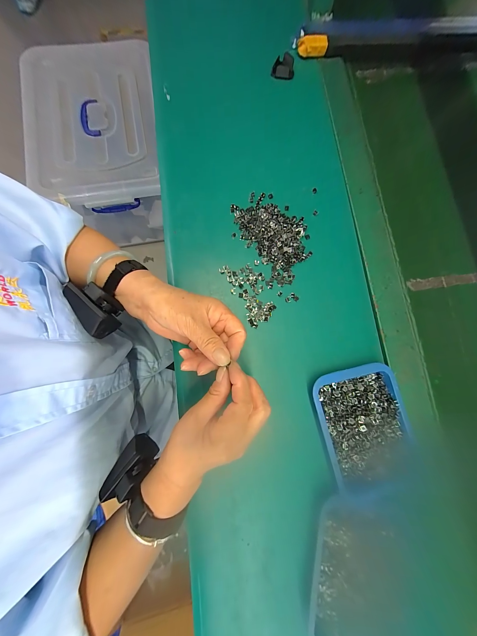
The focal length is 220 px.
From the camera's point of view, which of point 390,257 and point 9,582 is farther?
point 390,257

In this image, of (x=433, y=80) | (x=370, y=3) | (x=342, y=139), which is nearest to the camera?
(x=342, y=139)

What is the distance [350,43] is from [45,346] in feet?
2.237

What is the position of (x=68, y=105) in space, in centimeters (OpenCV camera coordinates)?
(-57.4, -71.8, 73.8)

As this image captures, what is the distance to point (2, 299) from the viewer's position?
0.180m

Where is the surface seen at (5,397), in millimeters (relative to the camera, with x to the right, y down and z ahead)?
(-165, 57, 155)

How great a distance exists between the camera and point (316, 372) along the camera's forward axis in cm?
31.1

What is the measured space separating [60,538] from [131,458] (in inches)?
2.81

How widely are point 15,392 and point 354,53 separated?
0.715 metres

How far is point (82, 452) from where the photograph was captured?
21.1 centimetres

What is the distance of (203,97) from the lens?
66.7cm

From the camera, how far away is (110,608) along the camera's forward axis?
0.206 meters

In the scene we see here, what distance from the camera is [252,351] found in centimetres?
31.2

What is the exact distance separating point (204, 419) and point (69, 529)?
0.505ft

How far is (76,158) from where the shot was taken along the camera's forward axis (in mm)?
748

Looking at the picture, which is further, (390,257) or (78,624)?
(390,257)

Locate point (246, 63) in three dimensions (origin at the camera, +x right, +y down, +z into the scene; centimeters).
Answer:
(2.1, -69.7, 59.8)

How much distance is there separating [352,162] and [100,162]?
2.657 feet

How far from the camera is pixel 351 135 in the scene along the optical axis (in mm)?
382

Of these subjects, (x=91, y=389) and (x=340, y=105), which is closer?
(x=91, y=389)

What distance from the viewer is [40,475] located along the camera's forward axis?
0.174m

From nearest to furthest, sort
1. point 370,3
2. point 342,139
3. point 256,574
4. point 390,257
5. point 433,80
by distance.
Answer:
point 256,574, point 390,257, point 342,139, point 433,80, point 370,3

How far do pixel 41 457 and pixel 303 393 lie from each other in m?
0.278
